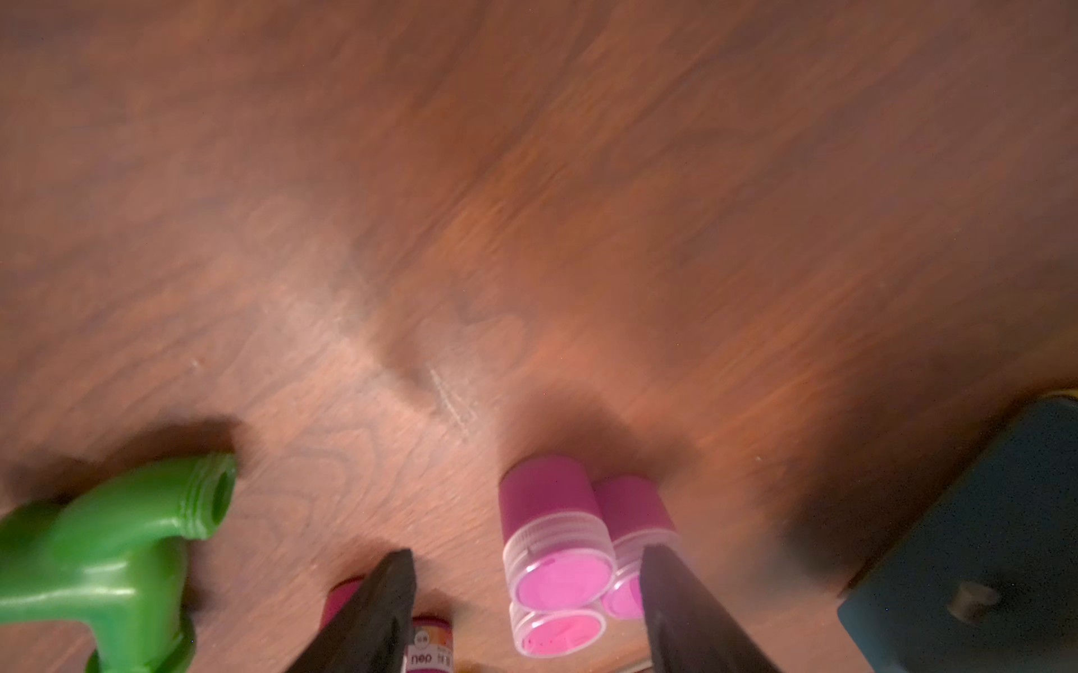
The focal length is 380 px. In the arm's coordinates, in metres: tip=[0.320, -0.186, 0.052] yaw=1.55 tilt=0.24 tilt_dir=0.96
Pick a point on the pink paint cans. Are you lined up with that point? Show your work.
Pink paint cans: at (554, 536)
Where the gripper would land: (509, 446)
Gap right in the picture ≈ 0.009 m
Gap up in the picture ≈ -0.007 m
Picture right, in the arm's axes = (cos(yaw), sin(yaw)) = (cos(1.55), sin(1.55)) = (0.021, 1.000)
Picture up, in the arm's axes = (-sin(yaw), cos(yaw)) = (-1.000, 0.021)
Move = gap right · picture right + gap up · picture up = 0.009 · (0.021, 1.000) + (-0.007) · (-1.000, 0.021) = (0.007, 0.009) m
New position = tip + move = (0.320, -0.186) + (0.007, 0.009) = (0.327, -0.177) m
Length of the move = √(0.007² + 0.009²) = 0.011 m
Lined up (within 0.02 m)? 0.011 < 0.02, so yes
